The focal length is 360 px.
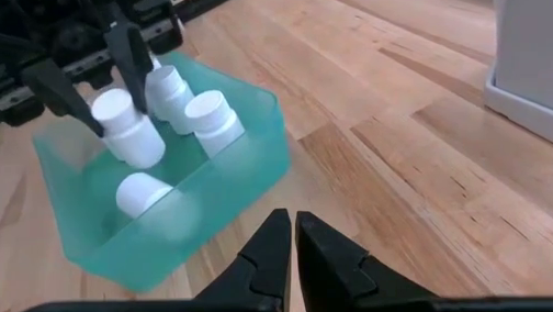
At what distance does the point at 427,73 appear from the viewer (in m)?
0.338

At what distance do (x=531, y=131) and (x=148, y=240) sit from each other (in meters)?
0.276

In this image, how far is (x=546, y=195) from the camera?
0.219m

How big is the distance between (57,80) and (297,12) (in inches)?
14.43

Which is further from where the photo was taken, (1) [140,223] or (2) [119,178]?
(2) [119,178]

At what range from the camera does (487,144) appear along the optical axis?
25.9 centimetres

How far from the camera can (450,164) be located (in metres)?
0.257

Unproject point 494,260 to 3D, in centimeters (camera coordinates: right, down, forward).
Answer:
(12.2, 5.9, 20.1)

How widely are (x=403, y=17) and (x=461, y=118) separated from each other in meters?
0.197

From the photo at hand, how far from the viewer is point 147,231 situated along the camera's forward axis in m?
0.232

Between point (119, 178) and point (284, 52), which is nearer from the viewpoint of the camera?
point (119, 178)

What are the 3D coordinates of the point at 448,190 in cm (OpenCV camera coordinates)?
(11.6, 2.4, 24.2)

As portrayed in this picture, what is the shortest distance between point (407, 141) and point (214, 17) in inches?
19.68

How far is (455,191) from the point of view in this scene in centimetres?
24.0

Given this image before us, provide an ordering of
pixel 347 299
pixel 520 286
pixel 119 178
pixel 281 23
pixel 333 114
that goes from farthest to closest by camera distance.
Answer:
pixel 281 23
pixel 119 178
pixel 333 114
pixel 520 286
pixel 347 299

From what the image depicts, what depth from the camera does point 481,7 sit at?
387 millimetres

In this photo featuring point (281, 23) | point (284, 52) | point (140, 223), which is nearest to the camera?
point (140, 223)

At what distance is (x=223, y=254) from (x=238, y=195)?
46 millimetres

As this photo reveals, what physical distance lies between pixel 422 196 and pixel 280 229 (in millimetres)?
186

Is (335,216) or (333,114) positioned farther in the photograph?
(333,114)

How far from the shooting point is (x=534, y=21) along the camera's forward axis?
0.205 m

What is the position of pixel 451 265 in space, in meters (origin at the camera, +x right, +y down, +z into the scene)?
(0.101, 0.064, 0.207)

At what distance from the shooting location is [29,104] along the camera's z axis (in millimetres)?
313
